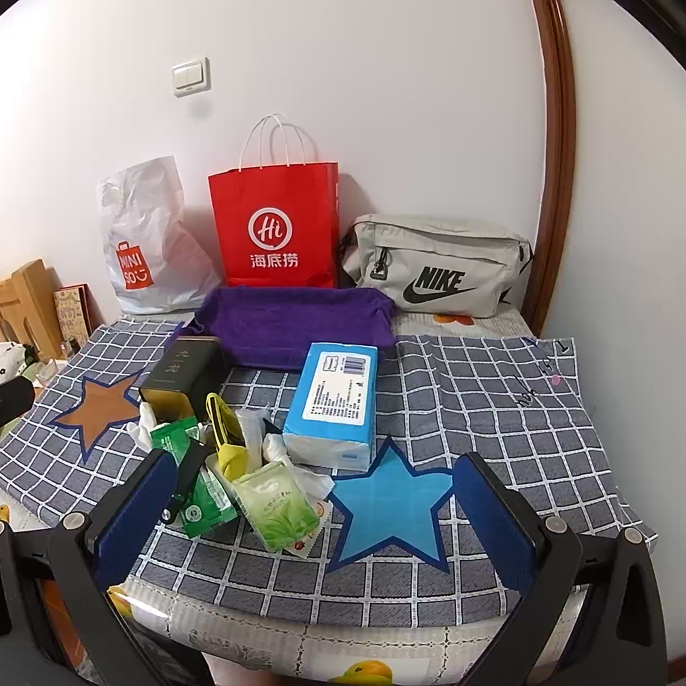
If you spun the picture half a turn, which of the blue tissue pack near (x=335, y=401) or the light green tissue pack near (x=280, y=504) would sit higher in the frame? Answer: the light green tissue pack
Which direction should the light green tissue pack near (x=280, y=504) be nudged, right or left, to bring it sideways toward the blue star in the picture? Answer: right
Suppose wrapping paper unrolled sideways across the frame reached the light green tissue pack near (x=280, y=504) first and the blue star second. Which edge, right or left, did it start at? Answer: left
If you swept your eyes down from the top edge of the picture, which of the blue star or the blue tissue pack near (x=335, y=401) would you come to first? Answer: the blue tissue pack
